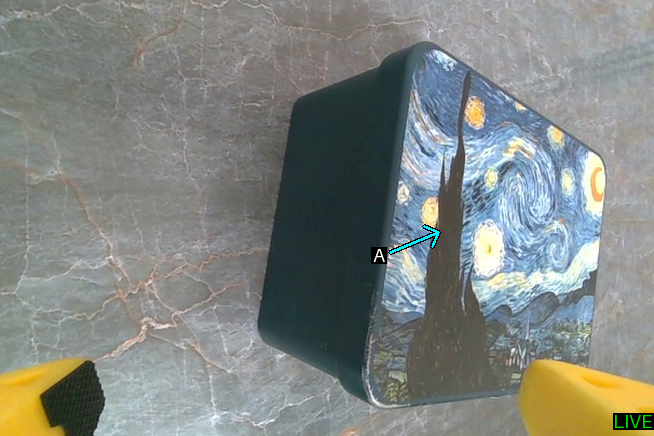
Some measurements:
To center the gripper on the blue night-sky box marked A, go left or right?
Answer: Right.
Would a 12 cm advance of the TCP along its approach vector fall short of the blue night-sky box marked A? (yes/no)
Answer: No.
